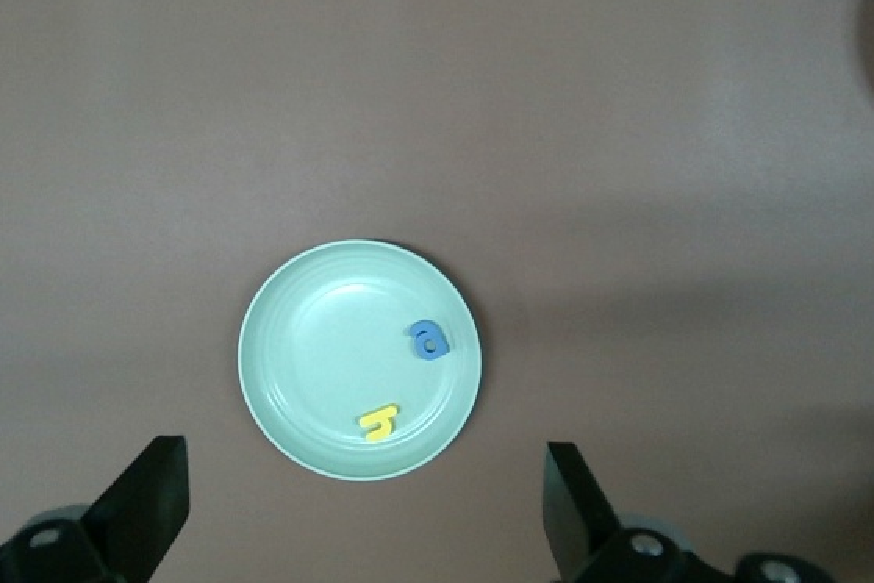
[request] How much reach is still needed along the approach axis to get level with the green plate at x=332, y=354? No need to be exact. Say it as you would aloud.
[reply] Fourteen inches.
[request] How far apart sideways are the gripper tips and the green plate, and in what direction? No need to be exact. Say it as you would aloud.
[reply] Two inches left.
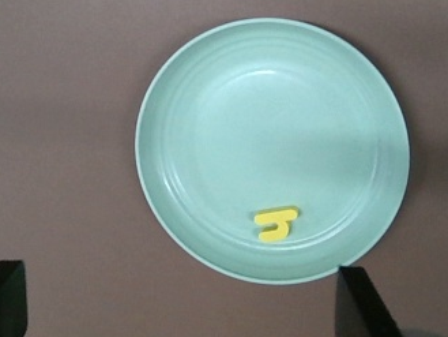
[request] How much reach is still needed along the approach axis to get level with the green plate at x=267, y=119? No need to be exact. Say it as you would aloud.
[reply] Nine inches.
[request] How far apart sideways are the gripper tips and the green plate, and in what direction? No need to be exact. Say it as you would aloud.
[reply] Two inches right.
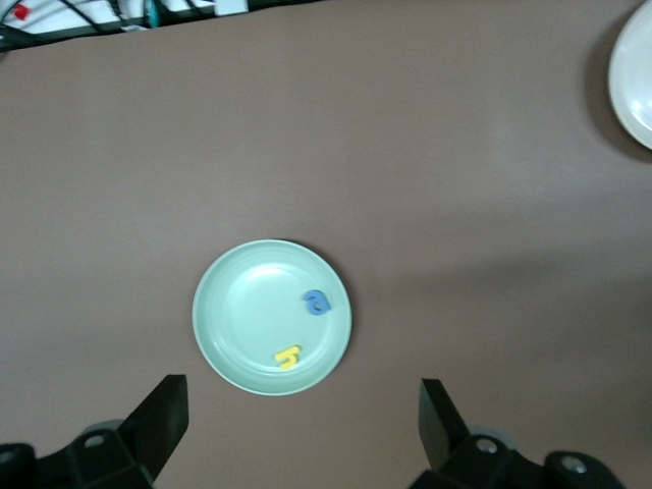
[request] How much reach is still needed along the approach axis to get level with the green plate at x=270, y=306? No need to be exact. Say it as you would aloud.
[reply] Fourteen inches.
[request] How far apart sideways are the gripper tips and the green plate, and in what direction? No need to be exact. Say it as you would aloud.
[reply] Three inches left.
